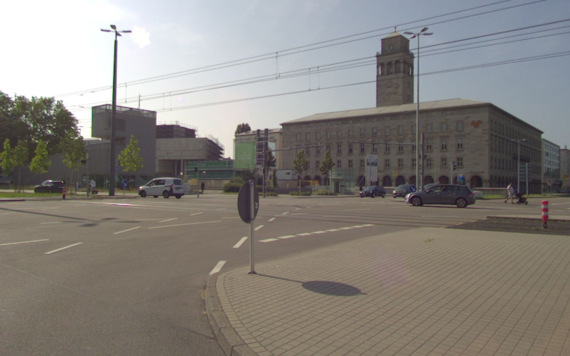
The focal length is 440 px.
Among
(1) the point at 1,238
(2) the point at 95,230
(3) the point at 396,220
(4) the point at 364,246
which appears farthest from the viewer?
(3) the point at 396,220

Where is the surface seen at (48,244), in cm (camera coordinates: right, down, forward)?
(-540, 148, 976)

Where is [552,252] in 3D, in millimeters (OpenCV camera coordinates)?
(4671, 1264, 8123)

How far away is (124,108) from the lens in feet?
230

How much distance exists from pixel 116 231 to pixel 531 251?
9.87m

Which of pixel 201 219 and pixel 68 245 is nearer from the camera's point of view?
pixel 68 245

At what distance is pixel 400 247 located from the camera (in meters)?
8.77

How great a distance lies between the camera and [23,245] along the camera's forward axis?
30.9 feet

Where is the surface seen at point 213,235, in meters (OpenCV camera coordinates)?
(-1.86, 1.45, 11.34)

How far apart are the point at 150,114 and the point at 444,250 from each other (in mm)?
71446

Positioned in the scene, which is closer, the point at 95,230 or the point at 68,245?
the point at 68,245

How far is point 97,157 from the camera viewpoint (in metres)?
68.7

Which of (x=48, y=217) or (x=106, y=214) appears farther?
(x=106, y=214)

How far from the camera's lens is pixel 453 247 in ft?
28.8

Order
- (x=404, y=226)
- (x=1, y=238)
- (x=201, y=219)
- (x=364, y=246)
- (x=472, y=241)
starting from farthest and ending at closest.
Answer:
(x=201, y=219) → (x=404, y=226) → (x=1, y=238) → (x=472, y=241) → (x=364, y=246)

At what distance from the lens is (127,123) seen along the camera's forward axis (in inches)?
2778

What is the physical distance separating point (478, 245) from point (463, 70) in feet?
32.3

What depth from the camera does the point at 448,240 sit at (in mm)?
9836

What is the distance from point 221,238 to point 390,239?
4.01 meters

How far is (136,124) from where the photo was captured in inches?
2830

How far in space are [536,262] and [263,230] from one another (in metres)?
7.23

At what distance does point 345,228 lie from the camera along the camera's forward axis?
538 inches

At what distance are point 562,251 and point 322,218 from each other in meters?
9.94
